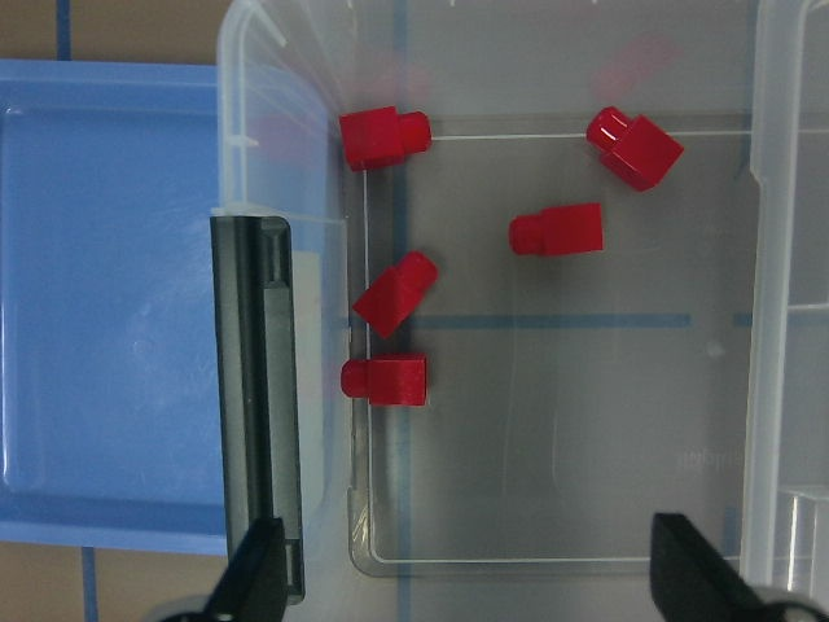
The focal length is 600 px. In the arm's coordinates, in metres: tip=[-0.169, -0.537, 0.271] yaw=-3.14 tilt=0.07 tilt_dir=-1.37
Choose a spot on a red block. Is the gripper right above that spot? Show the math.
Red block: at (637, 149)
Spot straight below the gripper: (444, 377)
Offset right in the picture ≈ 0.125 m
Offset up in the picture ≈ 0.150 m
Picture right, in the arm's axes = (cos(yaw), sin(yaw)) = (cos(-3.14), sin(-3.14)) = (-1.000, -0.002)
Picture up, in the arm's axes = (-sin(yaw), cos(yaw)) = (0.002, -1.000)
Move = offset right * picture right + offset up * picture up = 0.125 * (-1.000, -0.002) + 0.150 * (0.002, -1.000) = (-0.125, -0.150) m
Goal = tip + move = (-0.169, -0.537) + (-0.125, -0.150) = (-0.294, -0.687) m
Distance to move = sqrt((-0.125)^2 + (-0.150)^2) = 0.195 m
Lined up (within 0.02 m)? 0.195 >= 0.02, so no
